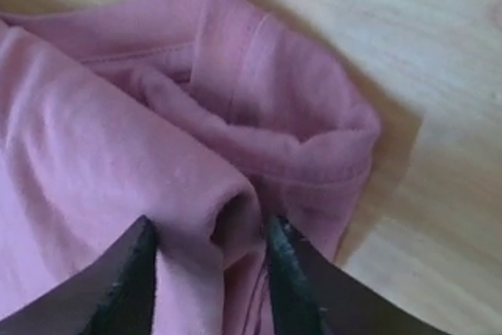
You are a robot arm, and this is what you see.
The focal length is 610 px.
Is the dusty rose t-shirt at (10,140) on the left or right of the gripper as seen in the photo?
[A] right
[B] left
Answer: B
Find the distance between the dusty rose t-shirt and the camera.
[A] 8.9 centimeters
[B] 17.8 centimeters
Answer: B
